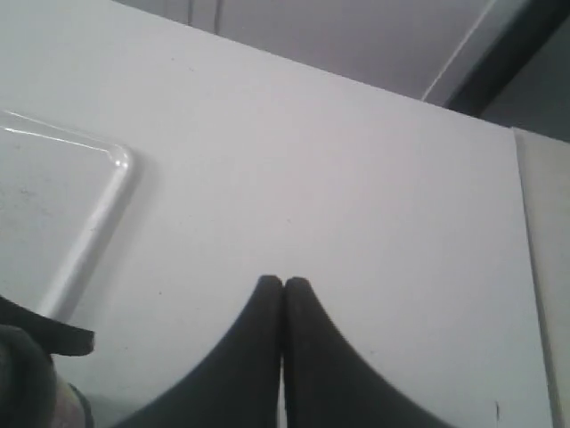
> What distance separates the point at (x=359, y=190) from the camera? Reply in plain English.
Looking through the camera, the point at (x=359, y=190) is about 47 cm away.
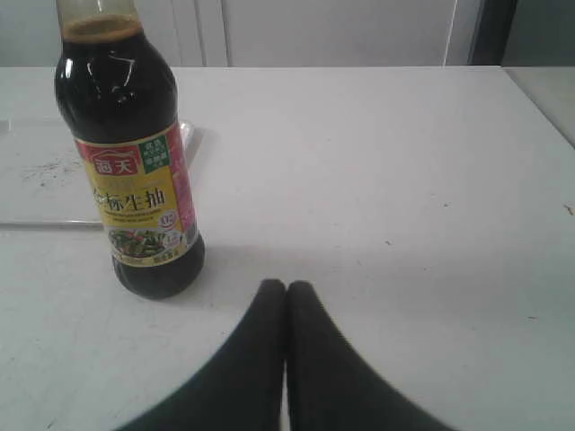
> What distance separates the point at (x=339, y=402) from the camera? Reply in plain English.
Looking through the camera, the point at (x=339, y=402) is about 7 cm away.
